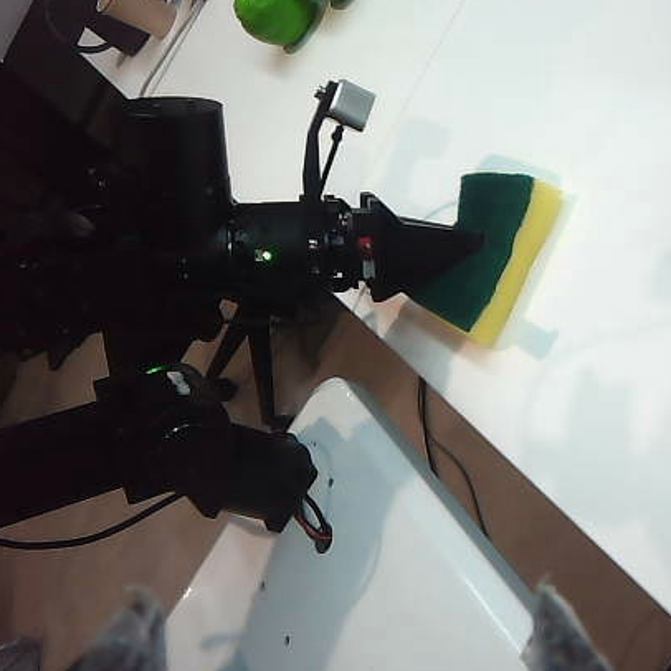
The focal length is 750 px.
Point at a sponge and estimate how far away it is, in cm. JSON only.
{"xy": [494, 252], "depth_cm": 47.1}
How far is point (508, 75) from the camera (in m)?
0.538
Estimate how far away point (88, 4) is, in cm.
127.8
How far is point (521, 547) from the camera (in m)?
1.329
